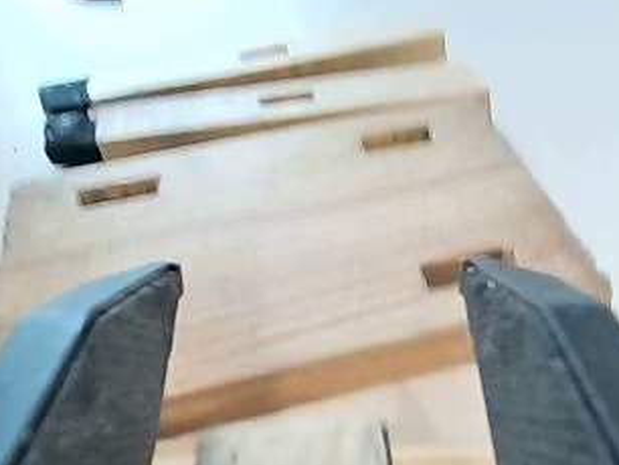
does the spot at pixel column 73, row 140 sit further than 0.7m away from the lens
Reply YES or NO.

NO

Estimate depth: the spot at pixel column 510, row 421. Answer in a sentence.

The distance from the camera to the spot at pixel column 510, row 421 is 0.081m.

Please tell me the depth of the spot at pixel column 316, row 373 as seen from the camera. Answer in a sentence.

The spot at pixel column 316, row 373 sits 0.213m from the camera.

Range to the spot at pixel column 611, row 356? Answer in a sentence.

From the viewpoint of this photo, the spot at pixel column 611, row 356 is 0.064m away.

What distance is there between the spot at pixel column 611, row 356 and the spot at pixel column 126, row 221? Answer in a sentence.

The estimated distance from the spot at pixel column 126, row 221 to the spot at pixel column 611, row 356 is 0.241m.

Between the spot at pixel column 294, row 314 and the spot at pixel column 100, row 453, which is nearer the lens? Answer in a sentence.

Between the spot at pixel column 100, row 453 and the spot at pixel column 294, row 314, the one closer to the camera is the spot at pixel column 100, row 453.

